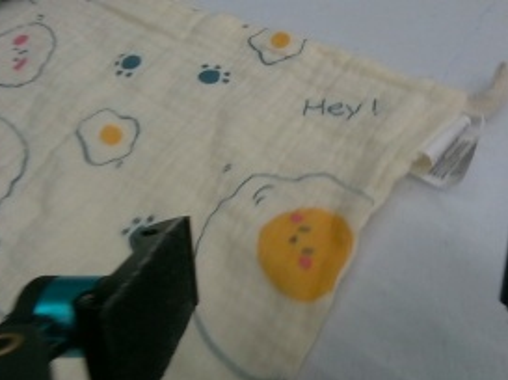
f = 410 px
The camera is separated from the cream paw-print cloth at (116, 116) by 187 mm.
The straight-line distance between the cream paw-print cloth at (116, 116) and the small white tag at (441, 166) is 147 mm.
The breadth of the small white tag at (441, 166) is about 15 mm.
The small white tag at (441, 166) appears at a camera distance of 158 mm.
